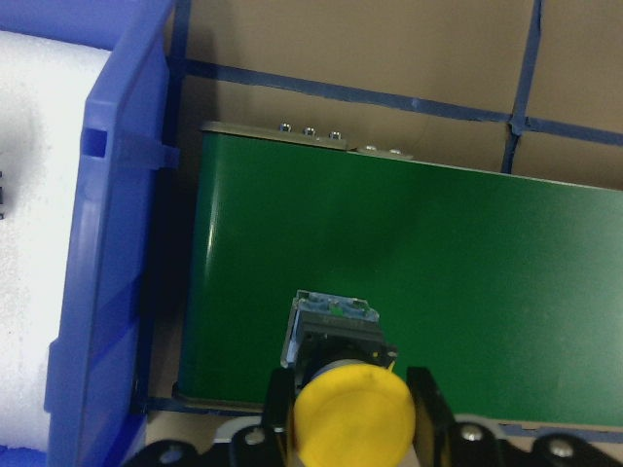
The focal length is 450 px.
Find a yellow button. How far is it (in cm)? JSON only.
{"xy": [355, 411], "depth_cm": 12.7}
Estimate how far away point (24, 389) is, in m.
0.285
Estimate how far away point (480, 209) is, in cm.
26.1
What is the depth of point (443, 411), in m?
0.126
